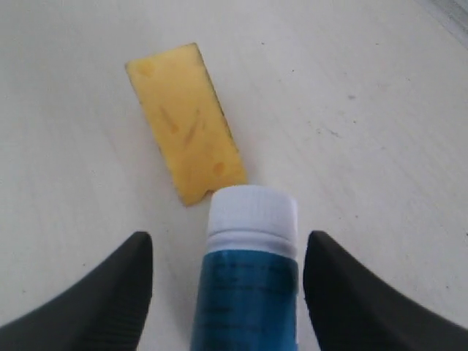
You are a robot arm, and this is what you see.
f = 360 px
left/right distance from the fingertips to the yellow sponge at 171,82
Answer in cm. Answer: 2.6 cm to the left
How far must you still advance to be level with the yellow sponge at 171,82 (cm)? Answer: about 6.3 cm
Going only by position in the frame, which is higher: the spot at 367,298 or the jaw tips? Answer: the jaw tips
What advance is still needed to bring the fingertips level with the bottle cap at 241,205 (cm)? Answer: about 0.6 cm
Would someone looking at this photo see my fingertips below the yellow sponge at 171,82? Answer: yes
